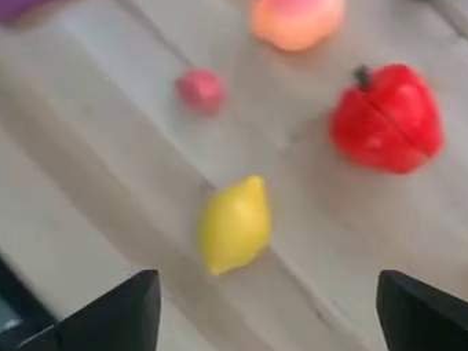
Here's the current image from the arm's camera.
Suppose the yellow lemon and the red pepper at (387, 116) swapped spots. In the image, which side of the red pepper at (387, 116) would the yellow lemon then be on: left or right? Format: JSON -> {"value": "right"}
If this photo were rotated a quarter turn counterclockwise, would the yellow lemon end up above or below the red pepper at (387, 116)? Format: JSON -> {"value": "below"}
